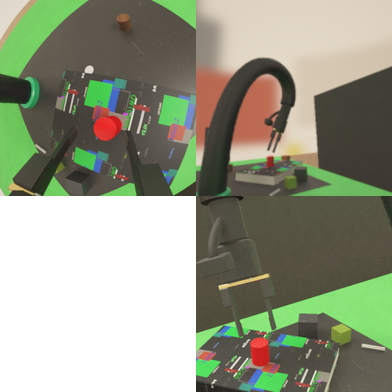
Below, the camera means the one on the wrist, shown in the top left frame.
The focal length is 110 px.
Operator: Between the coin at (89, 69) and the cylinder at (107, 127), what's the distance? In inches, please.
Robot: approx. 5.3 in
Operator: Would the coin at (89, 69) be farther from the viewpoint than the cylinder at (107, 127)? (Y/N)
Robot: Y
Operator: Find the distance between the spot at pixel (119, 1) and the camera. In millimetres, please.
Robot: approx. 221 mm
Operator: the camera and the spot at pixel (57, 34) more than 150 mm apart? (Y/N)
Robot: Y
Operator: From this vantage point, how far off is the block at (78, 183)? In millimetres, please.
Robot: approx. 171 mm
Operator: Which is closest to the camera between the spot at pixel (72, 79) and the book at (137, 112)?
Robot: the book at (137, 112)
